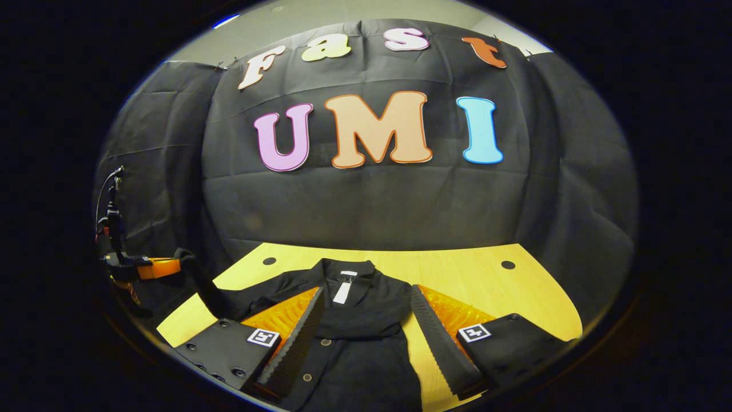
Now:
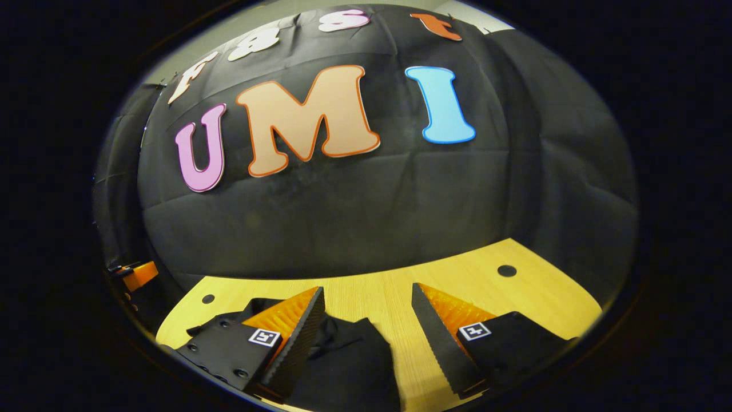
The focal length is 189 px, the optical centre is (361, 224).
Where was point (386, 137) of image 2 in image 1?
[437, 153]
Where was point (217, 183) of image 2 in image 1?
[298, 167]
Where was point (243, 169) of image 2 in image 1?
[326, 159]
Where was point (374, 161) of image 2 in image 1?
[425, 169]
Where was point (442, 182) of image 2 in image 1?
[471, 192]
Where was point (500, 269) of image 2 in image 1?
[503, 262]
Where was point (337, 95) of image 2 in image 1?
[405, 116]
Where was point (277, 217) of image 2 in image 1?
[347, 200]
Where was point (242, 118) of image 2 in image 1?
[329, 120]
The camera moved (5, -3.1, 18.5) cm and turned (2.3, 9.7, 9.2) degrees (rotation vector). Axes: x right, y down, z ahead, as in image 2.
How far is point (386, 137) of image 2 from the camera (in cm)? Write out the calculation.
Same point in image 1: (437, 153)
Lens distortion: too large to triangulate
Depth by eye ≈ 41.5 cm
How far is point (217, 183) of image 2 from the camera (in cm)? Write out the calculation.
Same point in image 1: (298, 167)
Lens distortion: too large to triangulate
Depth by eye ≈ 43.5 cm
